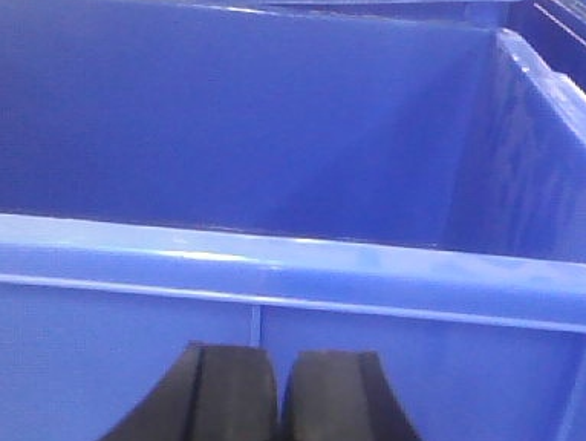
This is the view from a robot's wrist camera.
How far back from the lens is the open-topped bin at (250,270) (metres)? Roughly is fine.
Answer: 0.21 metres
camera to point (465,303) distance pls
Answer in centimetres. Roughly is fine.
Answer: 22 centimetres
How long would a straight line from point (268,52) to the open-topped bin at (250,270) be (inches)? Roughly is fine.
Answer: 13 inches
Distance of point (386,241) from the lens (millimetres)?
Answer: 584 millimetres
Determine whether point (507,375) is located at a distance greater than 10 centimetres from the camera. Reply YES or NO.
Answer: YES
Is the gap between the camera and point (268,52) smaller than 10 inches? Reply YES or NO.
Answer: NO
